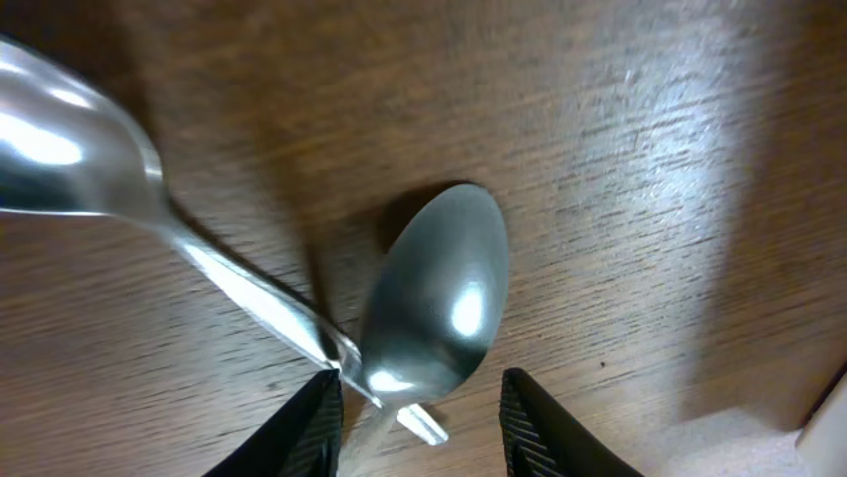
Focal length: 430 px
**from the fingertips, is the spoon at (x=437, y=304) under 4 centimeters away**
Yes

